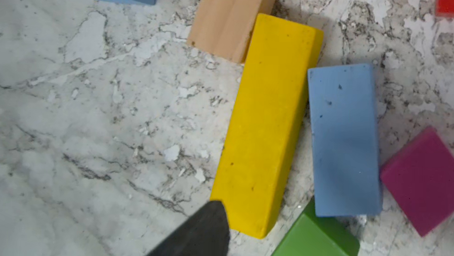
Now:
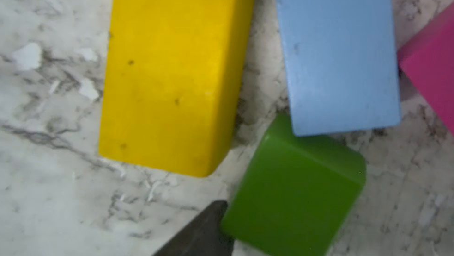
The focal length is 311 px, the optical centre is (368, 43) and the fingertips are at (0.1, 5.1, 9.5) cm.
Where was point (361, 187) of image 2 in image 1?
out of view
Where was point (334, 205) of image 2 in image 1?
out of view
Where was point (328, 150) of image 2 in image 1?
[334, 228]
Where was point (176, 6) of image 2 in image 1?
[259, 134]
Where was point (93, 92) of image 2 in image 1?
[202, 177]
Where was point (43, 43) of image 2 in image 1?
[181, 145]
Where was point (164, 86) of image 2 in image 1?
[247, 179]
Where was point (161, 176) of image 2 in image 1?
[233, 236]
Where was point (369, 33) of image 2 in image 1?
[362, 155]
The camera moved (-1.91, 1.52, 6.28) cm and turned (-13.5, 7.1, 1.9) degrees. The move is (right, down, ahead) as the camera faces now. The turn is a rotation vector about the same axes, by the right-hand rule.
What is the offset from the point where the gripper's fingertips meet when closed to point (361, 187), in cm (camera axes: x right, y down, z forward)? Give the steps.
In image 1: out of view, so can't triangulate
Estimated depth ≈ 8.2 cm
Right of the camera ≈ -0.2 cm
Down from the camera ≈ 3.5 cm
Offset = (right, down, depth) − fingertips = (-0.2, 3.5, 8.2) − (0.1, 5.1, 9.5) = (-0.3, -1.6, -1.3) cm
Between the fingers? no
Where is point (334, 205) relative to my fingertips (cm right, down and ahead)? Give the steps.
In image 1: out of view, so can't triangulate
Estimated depth ≈ 8.3 cm
Right of the camera ≈ -0.9 cm
Down from the camera ≈ 4.0 cm
Offset = (right, down, depth) − fingertips = (-0.9, 4.0, 8.3) − (0.1, 5.1, 9.5) = (-1.0, -1.1, -1.2) cm
Between the fingers? maybe
